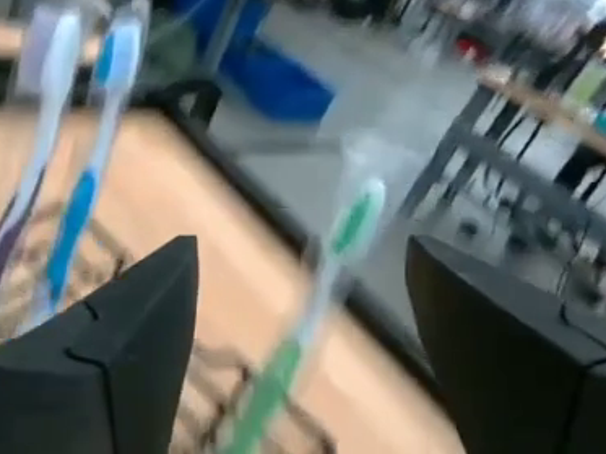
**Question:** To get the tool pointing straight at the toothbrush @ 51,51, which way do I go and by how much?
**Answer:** left 76 mm, up 30 mm

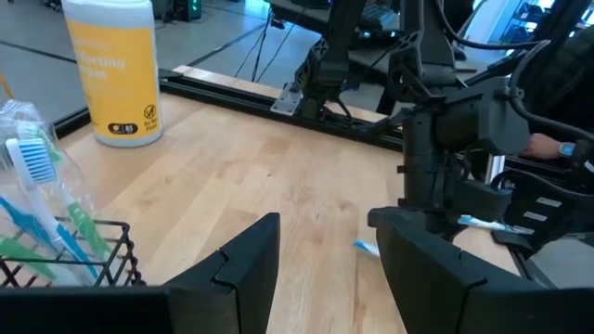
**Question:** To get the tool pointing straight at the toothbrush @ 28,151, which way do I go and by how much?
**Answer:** left 159 mm, up 9 mm

